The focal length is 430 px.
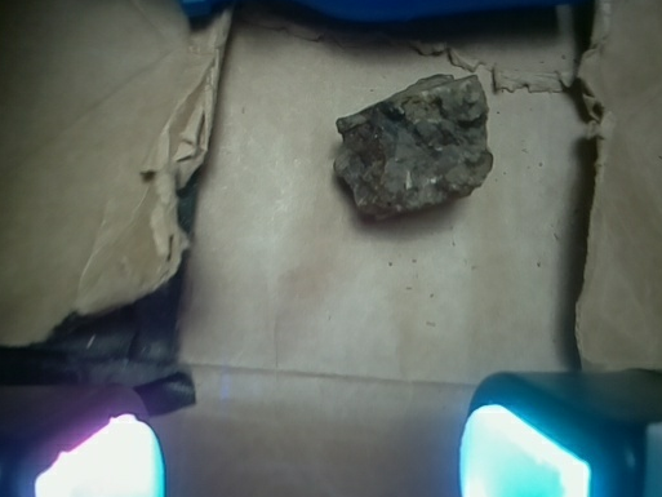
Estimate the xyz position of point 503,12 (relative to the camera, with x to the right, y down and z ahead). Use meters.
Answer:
(0.052, -0.071, 0.129)

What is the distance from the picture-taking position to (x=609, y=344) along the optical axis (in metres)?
0.117

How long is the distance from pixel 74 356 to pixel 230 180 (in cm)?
5.7

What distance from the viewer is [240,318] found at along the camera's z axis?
0.106 metres

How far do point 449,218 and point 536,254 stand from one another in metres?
0.027

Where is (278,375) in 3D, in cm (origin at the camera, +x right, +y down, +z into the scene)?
(-1.3, 3.2, 10.6)

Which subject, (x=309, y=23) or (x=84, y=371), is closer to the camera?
(x=84, y=371)

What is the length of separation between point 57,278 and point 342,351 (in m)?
0.072

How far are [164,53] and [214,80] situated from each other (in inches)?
0.77

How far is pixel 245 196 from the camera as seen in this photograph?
110mm

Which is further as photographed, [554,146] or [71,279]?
[554,146]

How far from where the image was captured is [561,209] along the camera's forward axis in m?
0.125

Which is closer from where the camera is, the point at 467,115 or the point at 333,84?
the point at 467,115

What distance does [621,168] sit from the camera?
0.124m

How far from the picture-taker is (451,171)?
0.096 m

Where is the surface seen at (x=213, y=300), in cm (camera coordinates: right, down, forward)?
(-3.0, 1.3, 10.6)

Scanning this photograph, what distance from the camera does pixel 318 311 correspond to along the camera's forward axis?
11.0cm

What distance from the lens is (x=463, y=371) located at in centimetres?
11.4

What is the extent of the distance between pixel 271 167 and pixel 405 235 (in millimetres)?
40

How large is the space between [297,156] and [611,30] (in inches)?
3.97

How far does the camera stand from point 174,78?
107 millimetres
